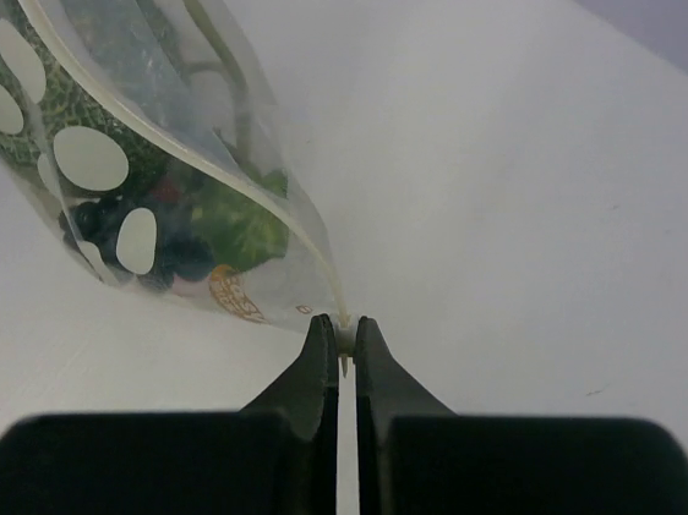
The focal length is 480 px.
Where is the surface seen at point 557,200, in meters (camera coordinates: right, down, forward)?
(0.204, -0.055, 0.453)

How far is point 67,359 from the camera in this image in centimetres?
34.4

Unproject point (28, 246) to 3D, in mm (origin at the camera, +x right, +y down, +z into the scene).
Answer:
(-236, -8, 361)

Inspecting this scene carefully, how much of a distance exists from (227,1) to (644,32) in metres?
0.46

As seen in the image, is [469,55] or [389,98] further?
[469,55]

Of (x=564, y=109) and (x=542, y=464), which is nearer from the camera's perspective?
(x=542, y=464)

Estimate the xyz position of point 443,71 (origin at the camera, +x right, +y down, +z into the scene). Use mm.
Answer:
(99, -184, 475)

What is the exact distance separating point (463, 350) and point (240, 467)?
38.3 centimetres

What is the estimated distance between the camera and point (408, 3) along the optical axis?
1.616ft

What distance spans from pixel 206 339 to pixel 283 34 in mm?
291

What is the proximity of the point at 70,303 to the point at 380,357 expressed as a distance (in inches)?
12.76

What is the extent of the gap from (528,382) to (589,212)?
0.589 ft

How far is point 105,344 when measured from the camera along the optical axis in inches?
13.81

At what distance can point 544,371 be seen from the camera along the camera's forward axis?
15.77 inches

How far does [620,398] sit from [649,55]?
384 mm

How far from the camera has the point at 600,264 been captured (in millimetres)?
440

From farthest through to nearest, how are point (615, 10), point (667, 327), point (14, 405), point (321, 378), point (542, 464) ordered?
point (615, 10), point (667, 327), point (14, 405), point (321, 378), point (542, 464)

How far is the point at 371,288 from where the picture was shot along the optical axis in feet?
1.30

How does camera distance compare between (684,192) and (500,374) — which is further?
(684,192)

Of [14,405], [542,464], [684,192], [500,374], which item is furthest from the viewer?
[684,192]

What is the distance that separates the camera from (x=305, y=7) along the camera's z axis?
1.538ft

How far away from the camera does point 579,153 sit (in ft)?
1.55

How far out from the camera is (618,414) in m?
0.40
